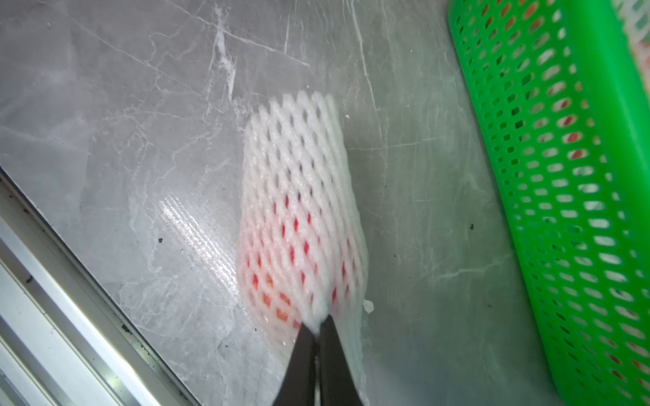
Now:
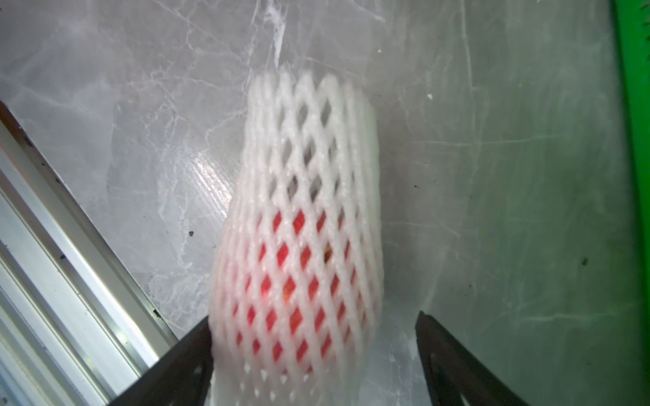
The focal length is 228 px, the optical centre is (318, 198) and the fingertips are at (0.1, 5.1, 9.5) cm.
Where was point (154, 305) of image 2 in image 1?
[124, 312]
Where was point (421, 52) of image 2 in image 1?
[338, 86]
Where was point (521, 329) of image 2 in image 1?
[437, 285]
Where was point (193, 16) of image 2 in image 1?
[160, 65]
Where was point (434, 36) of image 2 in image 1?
[345, 75]
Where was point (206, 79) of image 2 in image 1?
[172, 112]
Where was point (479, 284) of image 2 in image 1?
[401, 253]
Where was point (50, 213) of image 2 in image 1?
[20, 237]
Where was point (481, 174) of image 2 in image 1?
[390, 169]
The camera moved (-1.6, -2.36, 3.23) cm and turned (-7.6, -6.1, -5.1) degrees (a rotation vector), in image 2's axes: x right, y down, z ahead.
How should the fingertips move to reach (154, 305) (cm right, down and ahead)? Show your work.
Same point in image 1: (124, 312)
Lens distortion: small
Without the rotation = (124, 312) rotated by (7.6, 6.1, 5.1) degrees = (164, 255)
Disparity in y = 255 - 305 = -50 px
Pixels from centre = 255 - 198 = 57 px
Depth = (focal length * move down - pixels from centre * move ahead) / disparity = (228 * (-2.36) - 57 * 3.23) / (-50) = (-538.08 - 184.11) / (-50) = -722.19 / (-50) = 14.4 cm
Right of the camera: about -10.3 cm
Down from the camera: about 6.3 cm
From the fingertips = (right, down, depth) - fingertips = (-10.3, 6.3, 14.4) - (0.1, 5.1, 9.5) = (-10.4, 1.2, 4.9) cm
Would closing now pinch that exact spot? no
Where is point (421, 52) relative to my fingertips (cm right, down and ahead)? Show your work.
Same point in image 1: (338, 86)
Lens distortion: small
Without the rotation = (338, 86) rotated by (7.6, 6.1, 5.1) degrees = (378, 47)
Disparity in x = 378 - 421 = -43 px
Pixels from centre = 378 - 318 = 60 px
Depth = (focal length * move right - pixels from centre * move ahead) / disparity = (228 * (-1.6) - 60 * 3.23) / (-43) = (-364.8 - 193.8) / (-43) = -558.6 / (-43) = 13.0 cm
Right of the camera: about 5.9 cm
Down from the camera: about -7.8 cm
From the fingertips = (right, down, depth) - fingertips = (5.9, -7.8, 13.0) - (0.1, 5.1, 9.5) = (5.8, -12.9, 3.5) cm
Would closing now pinch that exact spot? no
